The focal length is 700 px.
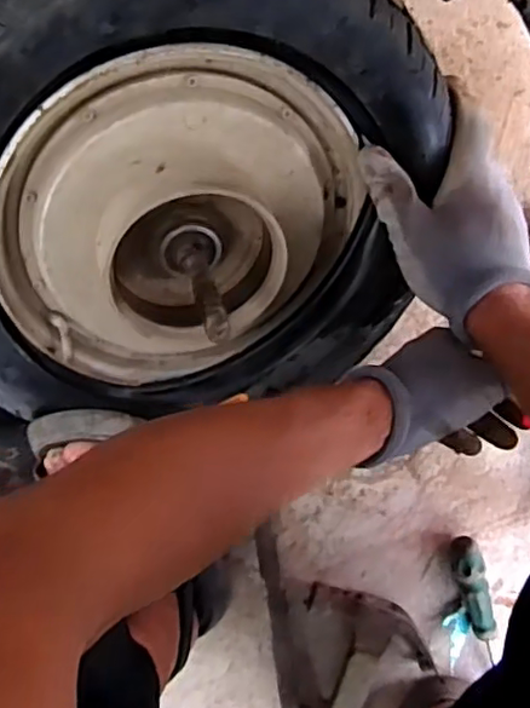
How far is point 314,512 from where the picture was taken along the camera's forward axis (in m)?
0.65

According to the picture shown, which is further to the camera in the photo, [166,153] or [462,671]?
[462,671]

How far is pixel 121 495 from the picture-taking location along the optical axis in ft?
0.98

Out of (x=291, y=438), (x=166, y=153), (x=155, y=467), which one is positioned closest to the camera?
(x=155, y=467)

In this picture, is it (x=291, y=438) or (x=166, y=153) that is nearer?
(x=291, y=438)

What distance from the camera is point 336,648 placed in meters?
0.68

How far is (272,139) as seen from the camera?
1.464 feet

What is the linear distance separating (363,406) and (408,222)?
0.400ft

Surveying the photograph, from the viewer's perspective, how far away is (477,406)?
1.485ft

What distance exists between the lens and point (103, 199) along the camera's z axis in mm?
448

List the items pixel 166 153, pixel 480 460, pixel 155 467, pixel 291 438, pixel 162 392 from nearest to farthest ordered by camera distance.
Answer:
pixel 155 467 < pixel 291 438 < pixel 166 153 < pixel 162 392 < pixel 480 460

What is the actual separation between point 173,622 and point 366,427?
0.860ft

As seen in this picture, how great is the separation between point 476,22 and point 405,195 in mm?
244

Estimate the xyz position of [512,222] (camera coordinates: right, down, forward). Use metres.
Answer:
(0.156, -0.084, 0.454)

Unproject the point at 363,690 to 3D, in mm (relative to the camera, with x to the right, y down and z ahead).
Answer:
(90, 309, 665)

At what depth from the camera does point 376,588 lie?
0.67m

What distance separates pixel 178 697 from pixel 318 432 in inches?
16.61

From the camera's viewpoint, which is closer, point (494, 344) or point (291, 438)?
point (291, 438)

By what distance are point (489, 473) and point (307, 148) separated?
0.34 m

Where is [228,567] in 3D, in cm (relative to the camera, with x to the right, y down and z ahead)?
(-3.5, 19.5, 65.3)

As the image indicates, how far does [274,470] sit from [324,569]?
0.32m

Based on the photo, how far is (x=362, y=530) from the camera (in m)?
0.66

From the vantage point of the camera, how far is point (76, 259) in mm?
471
